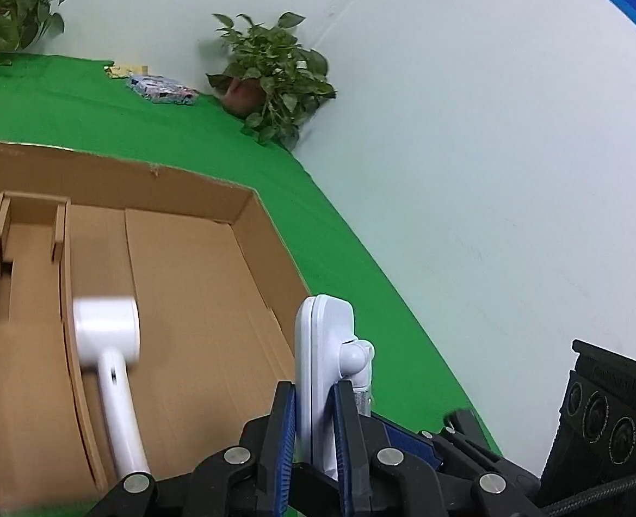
Estimate how far from the lens the surface at (439,374) is.
[a] 98.1 centimetres
[b] 60.1 centimetres
-> [b]
which one closer to camera, the surface at (562,510) or the surface at (84,301)?
[a] the surface at (562,510)
[b] the surface at (84,301)
-> [a]
How far does the surface at (272,73) lie from the point of view of this shot?
[a] 87.4 centimetres
[b] 45.9 centimetres
-> [a]
